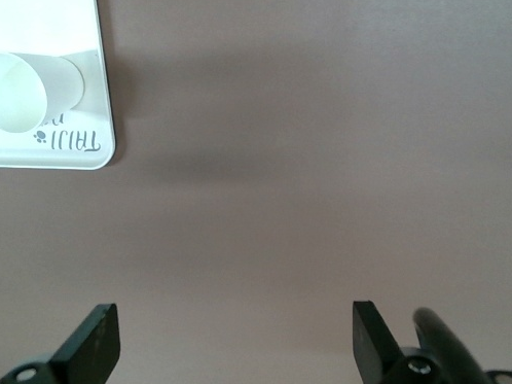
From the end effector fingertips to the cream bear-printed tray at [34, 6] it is forty centimetres.
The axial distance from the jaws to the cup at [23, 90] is twenty-seven centimetres.
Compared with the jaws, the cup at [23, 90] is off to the left.
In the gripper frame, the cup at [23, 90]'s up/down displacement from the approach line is eleven centimetres up.
